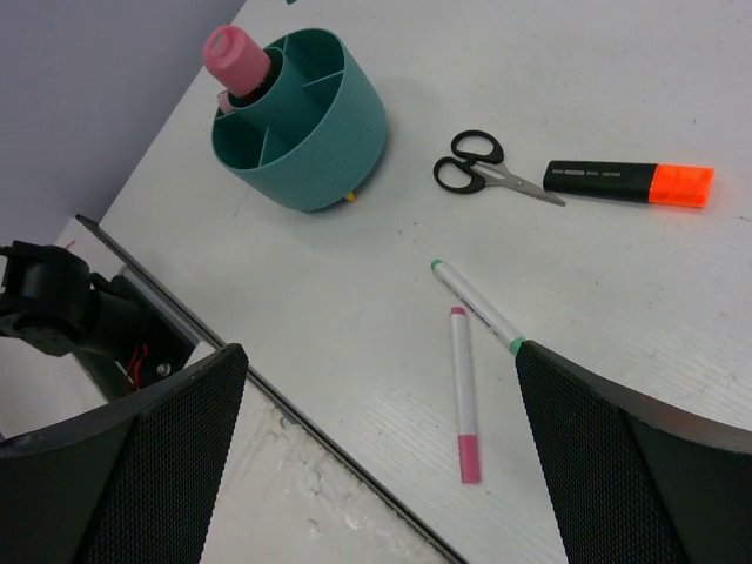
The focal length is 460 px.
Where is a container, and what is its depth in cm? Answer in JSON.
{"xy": [323, 129], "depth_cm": 36.1}
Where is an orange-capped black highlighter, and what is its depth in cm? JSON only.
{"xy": [630, 182], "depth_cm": 30.9}
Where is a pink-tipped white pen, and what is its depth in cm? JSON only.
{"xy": [464, 395], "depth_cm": 32.3}
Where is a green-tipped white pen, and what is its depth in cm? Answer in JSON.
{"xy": [476, 303], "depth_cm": 34.0}
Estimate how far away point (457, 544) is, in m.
0.295
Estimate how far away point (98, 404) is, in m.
0.517
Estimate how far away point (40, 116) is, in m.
0.611
